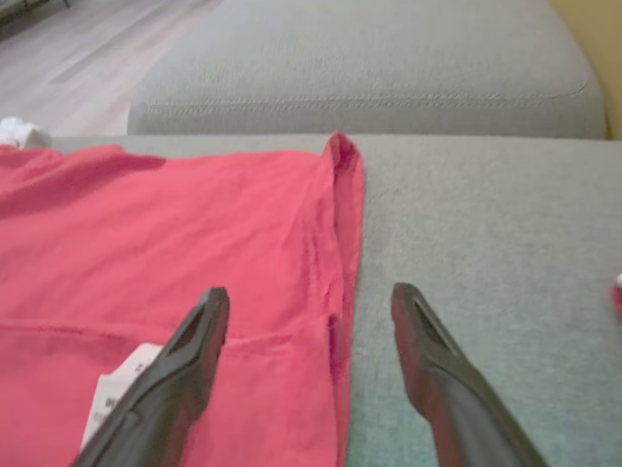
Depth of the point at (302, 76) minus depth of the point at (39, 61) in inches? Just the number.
-54.8
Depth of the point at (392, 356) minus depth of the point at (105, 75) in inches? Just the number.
-56.4
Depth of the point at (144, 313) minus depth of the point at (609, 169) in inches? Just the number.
-3.1
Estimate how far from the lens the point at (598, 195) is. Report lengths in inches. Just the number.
8.7
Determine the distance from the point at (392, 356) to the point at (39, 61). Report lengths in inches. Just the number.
89.4
